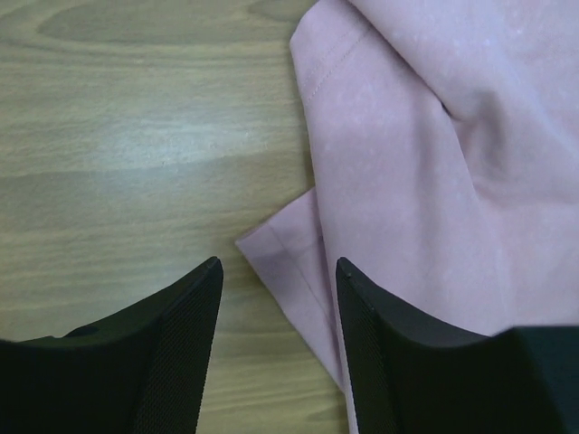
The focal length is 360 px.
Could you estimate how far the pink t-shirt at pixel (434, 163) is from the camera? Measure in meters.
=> 0.179
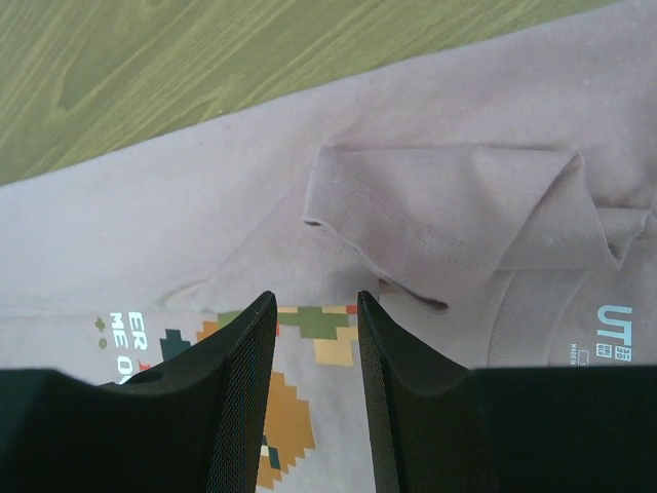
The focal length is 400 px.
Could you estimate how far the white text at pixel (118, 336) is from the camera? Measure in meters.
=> 0.282
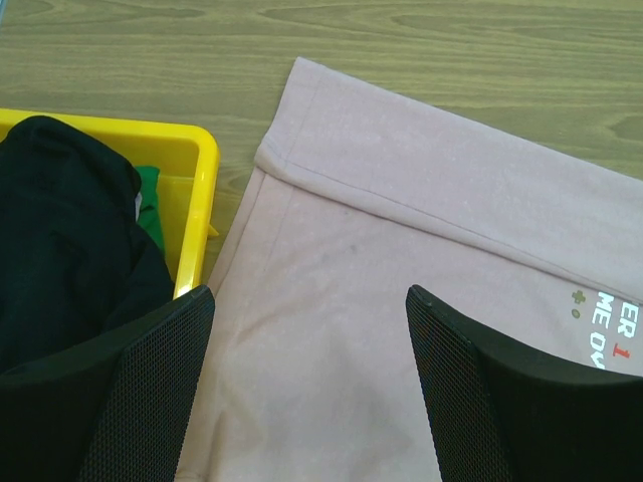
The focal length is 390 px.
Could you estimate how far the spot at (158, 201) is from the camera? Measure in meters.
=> 0.309
